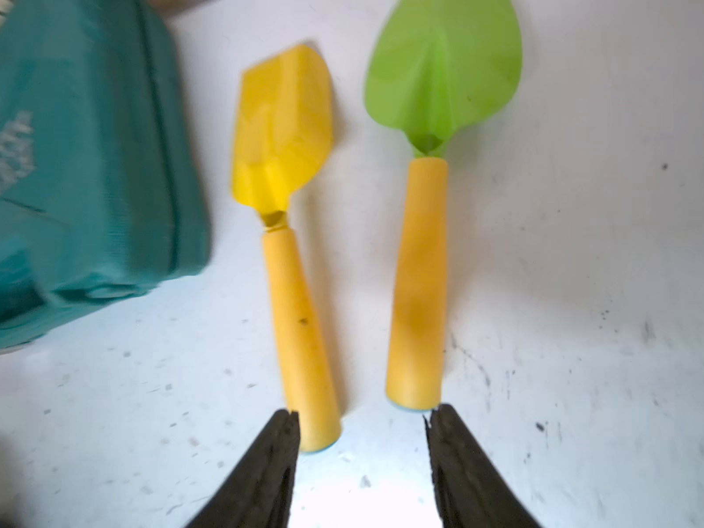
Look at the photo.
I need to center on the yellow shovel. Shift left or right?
Left.
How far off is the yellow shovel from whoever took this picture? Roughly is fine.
~150 mm.
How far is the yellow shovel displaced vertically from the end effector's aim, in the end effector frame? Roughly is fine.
Up: 78 mm.
